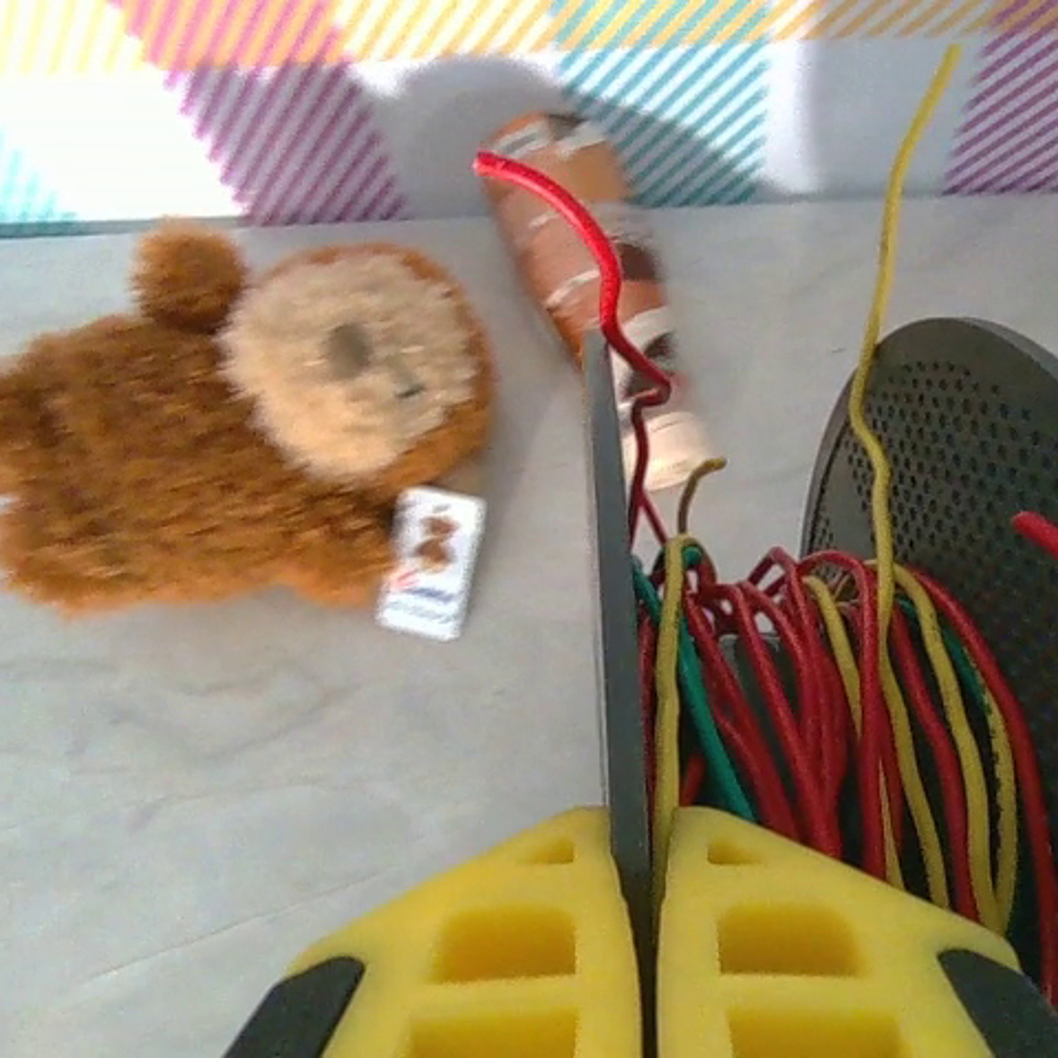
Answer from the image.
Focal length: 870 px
Operator: I need the width of the paper tag @ [439, 523]. I need it in mm.
Robot: about 31 millimeters
Operator: What would the paper tag @ [439, 523] measure tip to tip, in mm?
Robot: about 56 millimeters
Operator: What's the depth of the paper tag @ [439, 523] in this frame, in mm?
Robot: about 331 millimeters
